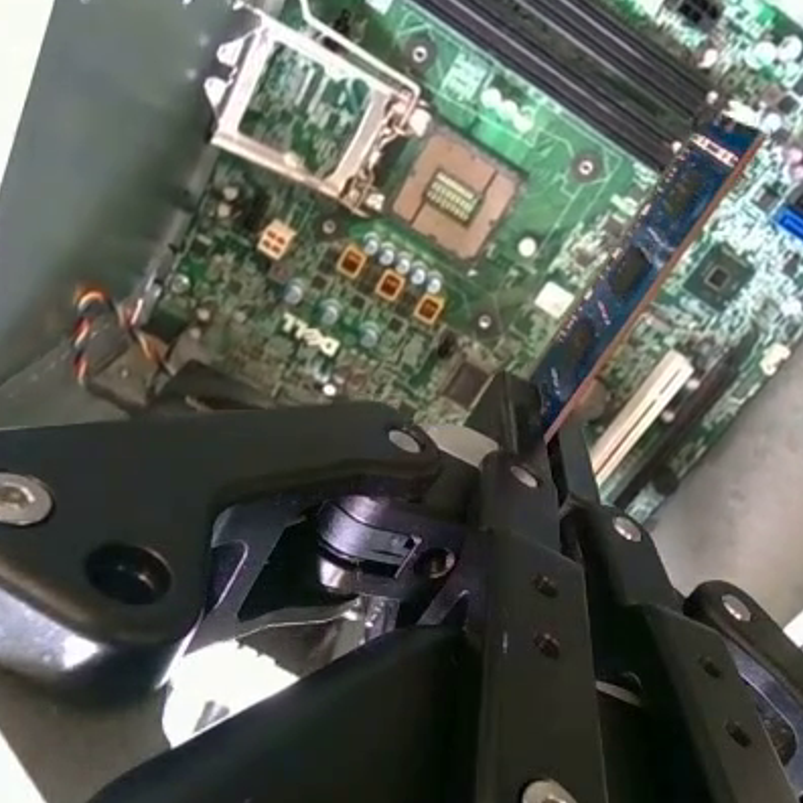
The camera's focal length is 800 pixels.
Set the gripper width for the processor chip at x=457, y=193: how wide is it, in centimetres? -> 3.9
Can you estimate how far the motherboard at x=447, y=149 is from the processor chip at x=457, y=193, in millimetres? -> 18
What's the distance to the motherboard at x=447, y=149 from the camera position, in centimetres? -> 30.9
